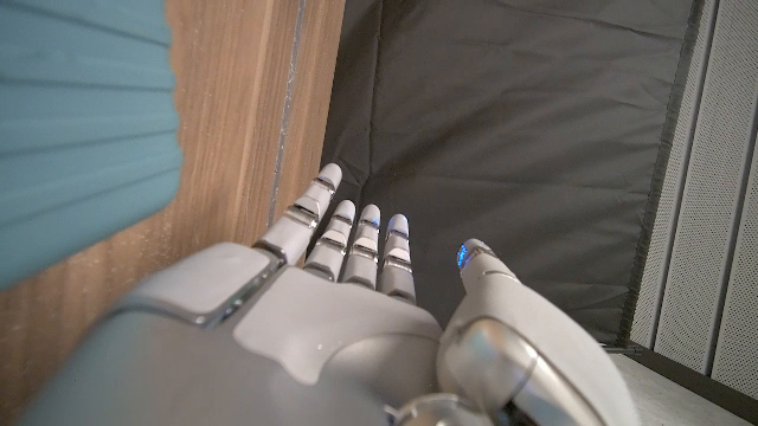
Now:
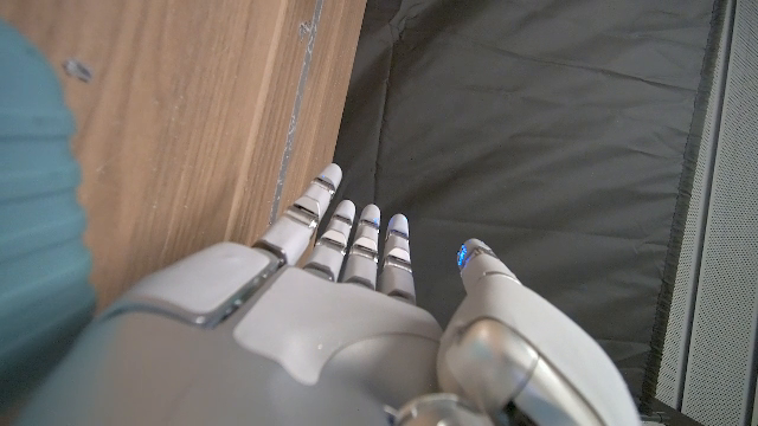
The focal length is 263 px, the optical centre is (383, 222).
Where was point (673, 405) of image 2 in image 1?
[647, 343]
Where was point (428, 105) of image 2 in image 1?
[420, 61]
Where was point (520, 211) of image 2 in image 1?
[511, 166]
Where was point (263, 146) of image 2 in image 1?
[266, 90]
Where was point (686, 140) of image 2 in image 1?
[670, 90]
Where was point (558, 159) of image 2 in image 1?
[548, 113]
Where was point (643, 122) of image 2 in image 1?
[631, 73]
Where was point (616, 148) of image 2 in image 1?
[604, 100]
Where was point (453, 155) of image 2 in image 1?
[445, 112]
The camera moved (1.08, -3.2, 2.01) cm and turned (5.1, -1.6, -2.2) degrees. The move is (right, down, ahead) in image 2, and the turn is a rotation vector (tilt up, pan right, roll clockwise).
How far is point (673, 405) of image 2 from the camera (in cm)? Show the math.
Same point in image 1: (647, 343)
Lens distortion: small, but non-square pixels can throw off triangulation
Depth ≈ 107.7 cm
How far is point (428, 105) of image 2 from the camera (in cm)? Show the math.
Same point in image 1: (420, 61)
Lens distortion: small, but non-square pixels can throw off triangulation
Depth ≈ 58.8 cm
